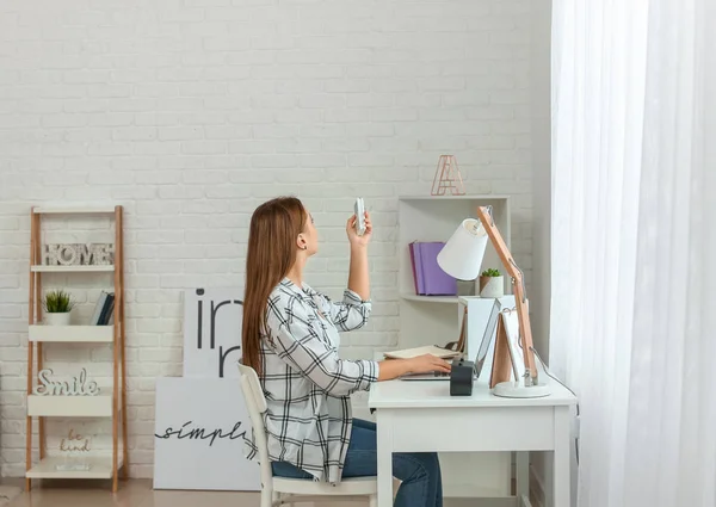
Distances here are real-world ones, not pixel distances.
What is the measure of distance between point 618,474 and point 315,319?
104 cm

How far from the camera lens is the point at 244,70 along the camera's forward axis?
432 cm

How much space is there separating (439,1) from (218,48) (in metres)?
1.11

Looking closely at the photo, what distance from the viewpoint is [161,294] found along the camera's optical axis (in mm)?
4406

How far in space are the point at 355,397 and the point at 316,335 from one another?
1711 mm

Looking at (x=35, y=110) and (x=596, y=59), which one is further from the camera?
(x=35, y=110)

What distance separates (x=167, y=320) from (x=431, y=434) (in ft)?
7.29

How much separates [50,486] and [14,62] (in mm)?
2145

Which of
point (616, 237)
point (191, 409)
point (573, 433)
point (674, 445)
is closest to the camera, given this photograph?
point (674, 445)

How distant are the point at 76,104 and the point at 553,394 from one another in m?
2.94

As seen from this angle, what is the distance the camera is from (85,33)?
173 inches

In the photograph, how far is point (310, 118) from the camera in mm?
4305

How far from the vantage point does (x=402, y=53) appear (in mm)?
4262

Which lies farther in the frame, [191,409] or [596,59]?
[191,409]

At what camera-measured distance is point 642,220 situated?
1.98 metres

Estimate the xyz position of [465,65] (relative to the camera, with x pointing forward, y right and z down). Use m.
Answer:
(4.25, 0.53, -0.92)

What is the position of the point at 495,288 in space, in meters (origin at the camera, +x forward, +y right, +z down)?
(2.86, 0.45, 0.11)

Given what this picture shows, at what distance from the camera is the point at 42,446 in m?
4.43

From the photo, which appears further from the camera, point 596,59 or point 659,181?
point 596,59

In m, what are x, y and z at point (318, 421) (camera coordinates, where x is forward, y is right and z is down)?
(2.73, -0.13, 0.53)

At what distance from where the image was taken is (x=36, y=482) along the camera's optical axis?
4.41 metres

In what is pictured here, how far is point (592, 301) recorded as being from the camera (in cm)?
266

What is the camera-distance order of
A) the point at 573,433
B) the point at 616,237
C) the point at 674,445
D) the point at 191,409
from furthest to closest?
the point at 191,409 → the point at 573,433 → the point at 616,237 → the point at 674,445
